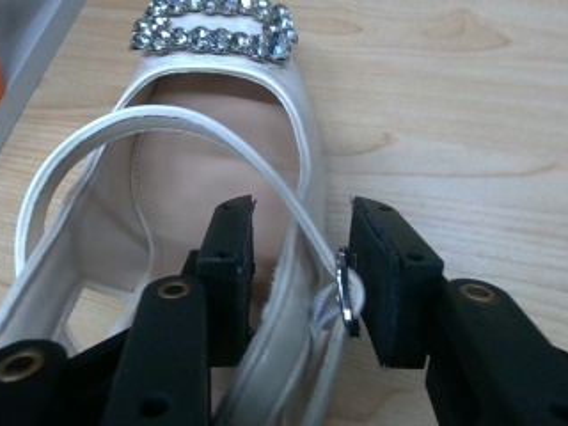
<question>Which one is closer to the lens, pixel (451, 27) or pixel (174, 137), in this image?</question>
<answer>Pixel (174, 137).</answer>
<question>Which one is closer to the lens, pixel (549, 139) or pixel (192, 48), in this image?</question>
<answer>Pixel (192, 48).</answer>
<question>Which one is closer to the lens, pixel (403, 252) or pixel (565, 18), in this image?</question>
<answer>Pixel (403, 252).</answer>
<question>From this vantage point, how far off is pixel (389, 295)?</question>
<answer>8.0 centimetres.</answer>
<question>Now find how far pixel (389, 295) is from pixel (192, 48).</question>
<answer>10.2 centimetres.</answer>
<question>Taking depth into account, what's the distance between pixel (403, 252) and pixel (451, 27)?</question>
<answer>15.6 centimetres.</answer>
